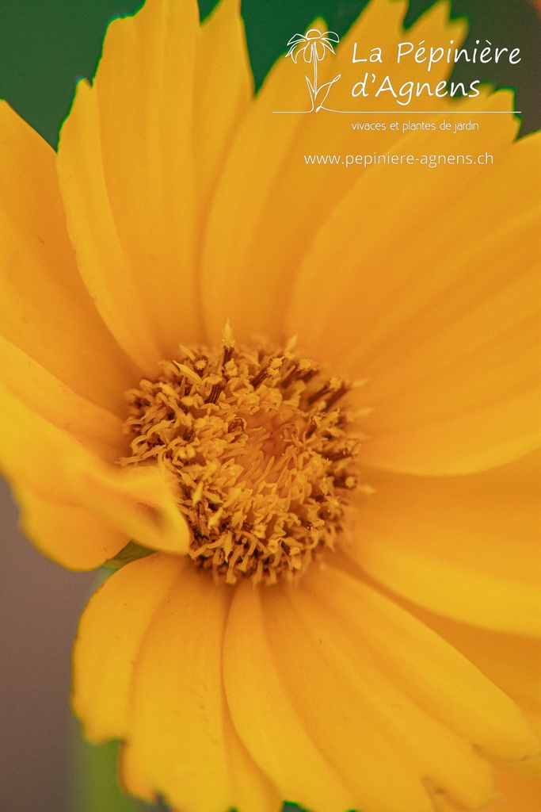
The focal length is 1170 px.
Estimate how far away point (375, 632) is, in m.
0.069
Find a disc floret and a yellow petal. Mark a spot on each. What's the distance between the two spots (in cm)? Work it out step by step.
Disc floret: at (249, 453), depth ≈ 6.9 cm
Yellow petal: at (101, 231), depth ≈ 6.5 cm
Offset in the image plane ≈ 1.5 cm
Depth offset = 6.9 - 6.5 = 0.4 cm
Total distance = √(offset in the image plane² + depth offset²) = √(1.5² + 0.4²) = 1.6 cm
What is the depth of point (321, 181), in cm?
7.4
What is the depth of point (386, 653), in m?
0.069
